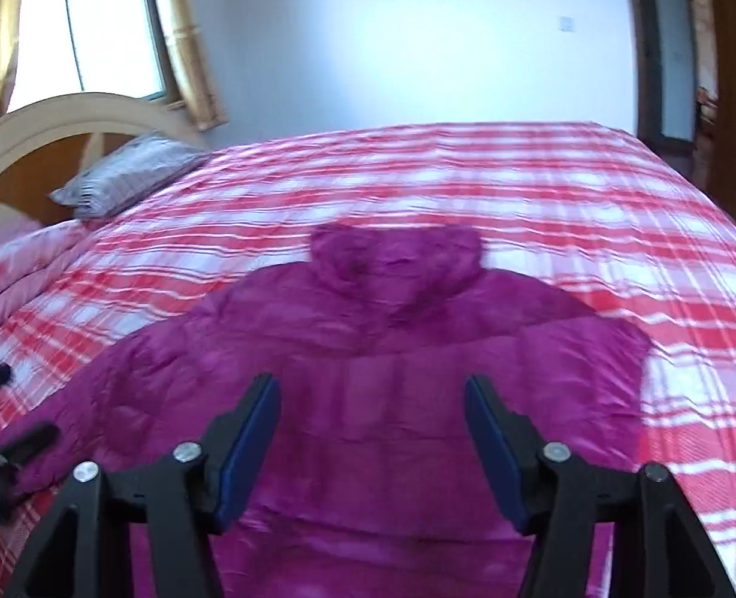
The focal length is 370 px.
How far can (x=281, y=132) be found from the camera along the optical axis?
2253 mm

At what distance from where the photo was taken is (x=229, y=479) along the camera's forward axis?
0.071m

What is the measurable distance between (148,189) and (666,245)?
1.414 meters

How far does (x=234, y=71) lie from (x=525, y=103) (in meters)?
1.872

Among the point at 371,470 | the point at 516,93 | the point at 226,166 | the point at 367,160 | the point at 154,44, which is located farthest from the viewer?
the point at 516,93

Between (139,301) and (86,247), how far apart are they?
0.497 m

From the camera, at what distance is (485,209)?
0.524m

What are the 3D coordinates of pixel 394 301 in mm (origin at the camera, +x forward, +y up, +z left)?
(356, -2, -25)

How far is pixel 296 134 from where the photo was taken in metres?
2.247

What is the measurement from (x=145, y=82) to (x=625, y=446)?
2.216m

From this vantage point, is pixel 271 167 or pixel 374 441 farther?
pixel 271 167

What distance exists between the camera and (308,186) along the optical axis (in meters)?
0.763

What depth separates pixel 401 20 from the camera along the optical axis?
1.646m

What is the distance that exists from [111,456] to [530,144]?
3.319 ft

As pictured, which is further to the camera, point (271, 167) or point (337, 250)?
point (271, 167)

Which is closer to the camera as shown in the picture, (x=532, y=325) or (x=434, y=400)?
(x=434, y=400)

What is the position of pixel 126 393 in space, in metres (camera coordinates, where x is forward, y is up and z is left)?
(0.287, -0.092, 0.230)

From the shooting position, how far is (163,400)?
27.0cm

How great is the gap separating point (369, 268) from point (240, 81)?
7.814 ft

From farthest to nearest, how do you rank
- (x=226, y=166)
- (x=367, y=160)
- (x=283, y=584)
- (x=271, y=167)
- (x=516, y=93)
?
(x=516, y=93) > (x=226, y=166) > (x=271, y=167) > (x=367, y=160) > (x=283, y=584)

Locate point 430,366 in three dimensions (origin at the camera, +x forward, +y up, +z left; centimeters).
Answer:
(27.0, -5.1, -4.6)

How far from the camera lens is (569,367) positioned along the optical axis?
0.234 meters

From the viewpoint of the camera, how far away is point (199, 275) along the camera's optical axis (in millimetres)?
518
